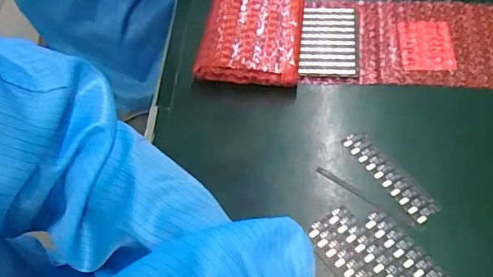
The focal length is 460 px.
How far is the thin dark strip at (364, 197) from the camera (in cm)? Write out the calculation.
Edge pixels: (316, 168), (417, 227)
Actual span ≈ 9.5 cm
Span in pixels = √((417 − 316)² + (227 − 168)²) = 117 px
Distance = focal length × actual span ÷ span in pixels = 460 × 9.5 ÷ 117 = 37.4 cm
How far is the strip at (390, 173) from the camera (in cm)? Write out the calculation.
Edge pixels: (348, 135), (430, 216)
Actual span ≈ 9.6 cm
Span in pixels = √((430 − 348)² + (216 − 135)²) = 115 px
Distance = focal length × actual span ÷ span in pixels = 460 × 9.6 ÷ 115 = 38.4 cm
